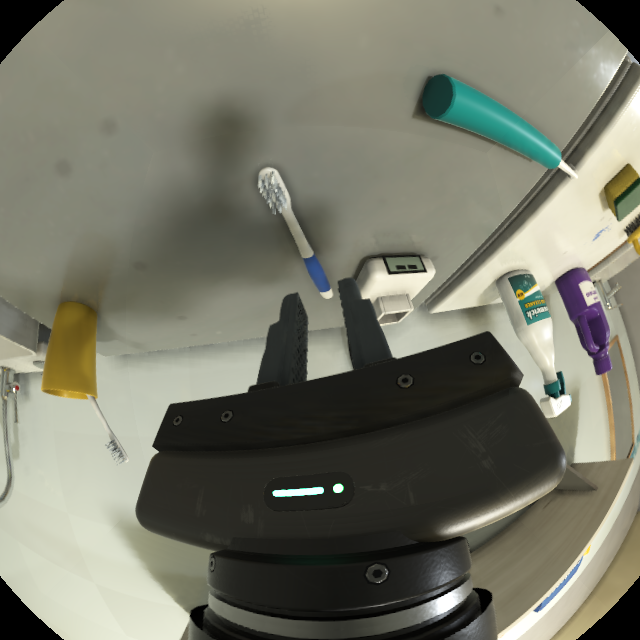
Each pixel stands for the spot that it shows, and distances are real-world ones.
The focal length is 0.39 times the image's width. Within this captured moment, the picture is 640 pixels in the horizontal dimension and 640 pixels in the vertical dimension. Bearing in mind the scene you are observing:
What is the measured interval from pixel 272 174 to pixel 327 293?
168mm

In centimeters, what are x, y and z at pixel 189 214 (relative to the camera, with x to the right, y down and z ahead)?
(-9.0, -7.2, 14.3)

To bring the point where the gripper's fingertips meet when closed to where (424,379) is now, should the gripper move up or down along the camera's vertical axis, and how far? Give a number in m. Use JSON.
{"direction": "down", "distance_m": 0.027}

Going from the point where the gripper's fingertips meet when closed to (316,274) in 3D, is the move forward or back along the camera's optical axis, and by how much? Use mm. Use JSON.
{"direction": "forward", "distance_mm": 81}

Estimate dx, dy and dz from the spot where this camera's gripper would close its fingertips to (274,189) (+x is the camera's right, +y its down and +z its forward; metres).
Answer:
(-0.030, -0.069, -0.014)

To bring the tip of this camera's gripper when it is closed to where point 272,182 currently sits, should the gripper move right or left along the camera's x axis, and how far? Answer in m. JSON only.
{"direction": "left", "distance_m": 0.028}

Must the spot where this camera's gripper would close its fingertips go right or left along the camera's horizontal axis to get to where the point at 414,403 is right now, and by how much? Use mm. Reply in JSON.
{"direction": "right", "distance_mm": 20}

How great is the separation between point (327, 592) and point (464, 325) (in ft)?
1.961

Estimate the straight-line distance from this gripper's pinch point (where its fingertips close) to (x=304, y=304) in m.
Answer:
0.166

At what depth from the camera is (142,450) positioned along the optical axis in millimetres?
324

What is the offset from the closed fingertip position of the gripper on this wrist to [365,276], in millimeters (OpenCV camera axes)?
(43, -30, 84)

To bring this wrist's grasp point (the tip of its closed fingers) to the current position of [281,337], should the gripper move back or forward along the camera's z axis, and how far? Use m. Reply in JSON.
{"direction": "back", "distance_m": 0.040}

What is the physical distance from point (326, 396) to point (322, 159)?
134 millimetres

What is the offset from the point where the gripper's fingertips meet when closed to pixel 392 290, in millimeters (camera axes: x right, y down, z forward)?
(76, -19, 102)

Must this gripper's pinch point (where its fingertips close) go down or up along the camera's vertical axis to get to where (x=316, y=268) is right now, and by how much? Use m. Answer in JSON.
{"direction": "up", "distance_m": 0.035}

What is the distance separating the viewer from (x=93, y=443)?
30.1 cm

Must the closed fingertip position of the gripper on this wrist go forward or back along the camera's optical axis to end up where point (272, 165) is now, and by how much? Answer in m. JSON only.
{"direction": "back", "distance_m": 0.027}

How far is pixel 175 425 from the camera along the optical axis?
6.6 cm

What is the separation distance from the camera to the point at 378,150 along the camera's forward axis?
125mm

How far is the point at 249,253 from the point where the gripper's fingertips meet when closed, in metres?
0.089
